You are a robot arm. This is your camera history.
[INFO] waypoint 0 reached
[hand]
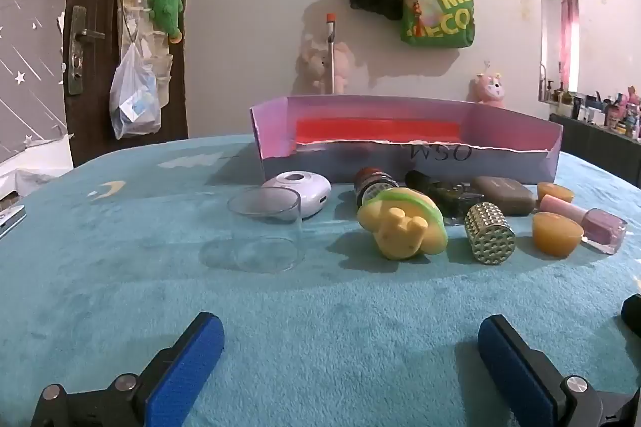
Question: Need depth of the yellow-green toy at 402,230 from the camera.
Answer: That's 13.8 centimeters.

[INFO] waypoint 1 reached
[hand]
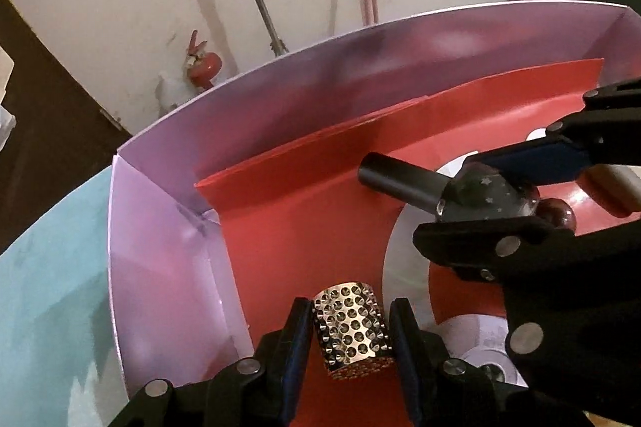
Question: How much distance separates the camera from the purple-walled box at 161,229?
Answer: Maybe 11.4 centimeters.

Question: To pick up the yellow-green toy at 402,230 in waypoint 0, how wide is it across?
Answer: Looks like 3.4 centimeters.

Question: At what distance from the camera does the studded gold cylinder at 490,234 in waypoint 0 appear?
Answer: The camera is 14.6 centimeters from the studded gold cylinder at 490,234 in waypoint 0.

